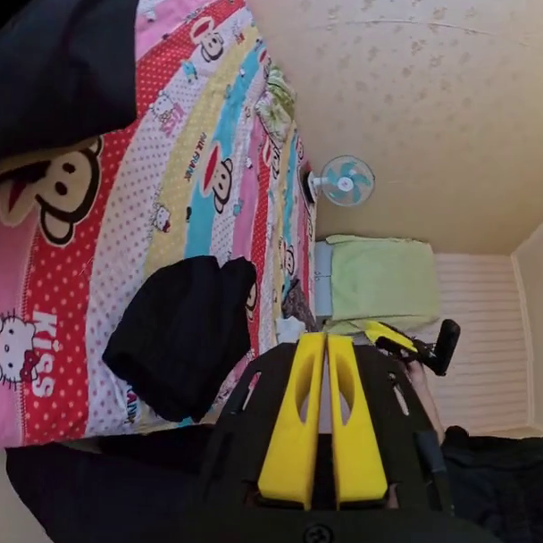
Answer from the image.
How far does point (538, 301) lie from the point of view of this shot? Roughly is fine. Spell it out.
one hundred ninety-seven centimetres
Which is further into the scene, point (273, 321) or point (531, 388)?
point (531, 388)
Give me the direct distance from point (273, 321) to point (531, 388). Roughly is fine. Spell it out.
three hundred forty-eight centimetres
How far away from the viewer does point (505, 422) sit? Roughly is fine. Spell it out.
one hundred eighty-one centimetres
